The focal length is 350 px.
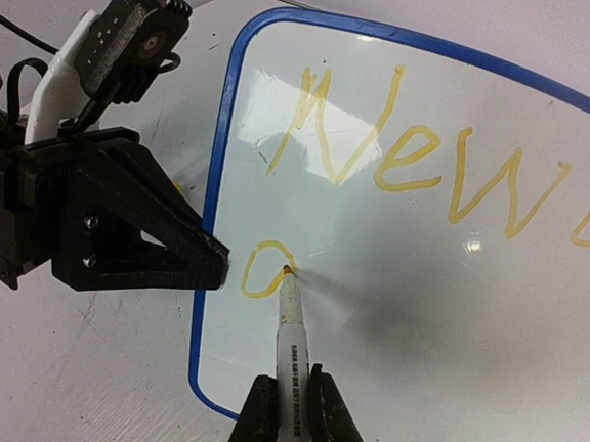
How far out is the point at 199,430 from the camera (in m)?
0.204

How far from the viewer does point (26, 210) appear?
0.117 m

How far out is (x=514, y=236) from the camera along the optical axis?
0.110 m

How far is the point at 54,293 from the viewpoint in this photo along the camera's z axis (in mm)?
254

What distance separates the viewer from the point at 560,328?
11.4 cm

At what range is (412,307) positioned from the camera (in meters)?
0.131

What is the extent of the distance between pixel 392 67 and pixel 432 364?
0.395ft

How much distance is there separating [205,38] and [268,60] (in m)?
0.445

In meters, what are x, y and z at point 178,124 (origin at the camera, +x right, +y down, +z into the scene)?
(-0.128, -0.107, 0.366)

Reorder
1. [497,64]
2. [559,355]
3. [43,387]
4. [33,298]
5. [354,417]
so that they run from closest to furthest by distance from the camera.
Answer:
[497,64] < [559,355] < [354,417] < [43,387] < [33,298]

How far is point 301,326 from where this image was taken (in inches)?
4.00

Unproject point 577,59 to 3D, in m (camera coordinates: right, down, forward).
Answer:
(0.367, -0.206, 0.322)

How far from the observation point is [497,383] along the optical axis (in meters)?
0.130

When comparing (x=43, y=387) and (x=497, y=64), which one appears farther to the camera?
(x=43, y=387)

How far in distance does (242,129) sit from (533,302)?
0.433 feet

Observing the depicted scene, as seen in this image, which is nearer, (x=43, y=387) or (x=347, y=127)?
(x=347, y=127)

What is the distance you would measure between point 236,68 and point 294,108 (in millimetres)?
27

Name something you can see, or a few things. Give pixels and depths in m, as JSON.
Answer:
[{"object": "marker", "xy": [291, 324], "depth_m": 0.102}, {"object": "whiteboard", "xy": [464, 324], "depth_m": 0.127}]
